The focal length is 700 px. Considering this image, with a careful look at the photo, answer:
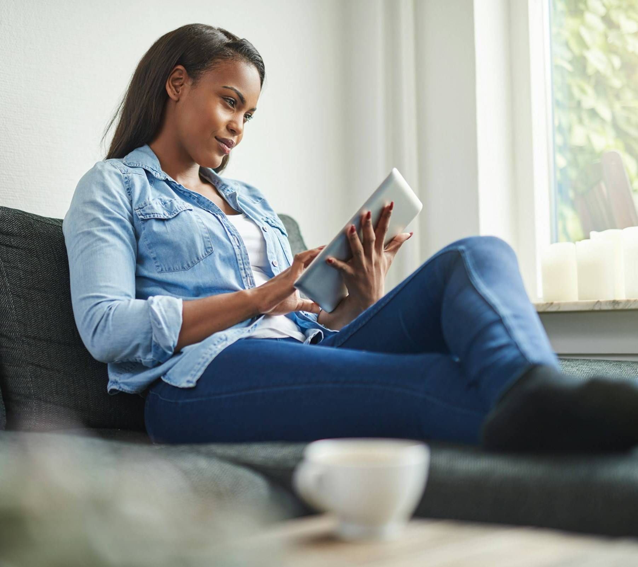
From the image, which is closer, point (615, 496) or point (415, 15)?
point (615, 496)

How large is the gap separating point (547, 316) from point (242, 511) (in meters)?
1.73

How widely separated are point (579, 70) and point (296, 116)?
35.2 inches

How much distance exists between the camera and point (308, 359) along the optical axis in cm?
101

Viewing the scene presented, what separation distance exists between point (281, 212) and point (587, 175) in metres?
0.95

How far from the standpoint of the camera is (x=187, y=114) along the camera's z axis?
1.45 metres

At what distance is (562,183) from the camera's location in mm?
2205

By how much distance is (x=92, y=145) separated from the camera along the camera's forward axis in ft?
5.62

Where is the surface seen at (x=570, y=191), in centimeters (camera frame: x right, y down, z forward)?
(78, -29, 218)

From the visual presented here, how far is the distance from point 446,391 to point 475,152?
142 centimetres

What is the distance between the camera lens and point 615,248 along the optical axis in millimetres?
1846

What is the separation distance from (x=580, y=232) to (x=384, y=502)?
6.20 ft

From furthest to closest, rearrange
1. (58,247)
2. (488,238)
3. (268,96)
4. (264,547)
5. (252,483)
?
(268,96) > (58,247) > (488,238) > (252,483) > (264,547)

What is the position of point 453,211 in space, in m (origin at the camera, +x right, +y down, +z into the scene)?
(0.42, -0.22, 2.18)

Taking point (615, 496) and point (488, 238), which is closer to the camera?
point (615, 496)

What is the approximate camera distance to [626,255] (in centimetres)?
181

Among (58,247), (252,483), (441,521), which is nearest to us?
(441,521)

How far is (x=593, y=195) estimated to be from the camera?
81.2 inches

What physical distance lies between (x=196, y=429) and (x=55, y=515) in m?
0.86

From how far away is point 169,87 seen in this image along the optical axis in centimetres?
147

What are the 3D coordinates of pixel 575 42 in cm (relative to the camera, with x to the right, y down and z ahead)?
(80, -75, 218)

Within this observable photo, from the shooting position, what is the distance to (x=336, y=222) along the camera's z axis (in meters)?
2.41

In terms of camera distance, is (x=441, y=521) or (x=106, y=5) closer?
(x=441, y=521)
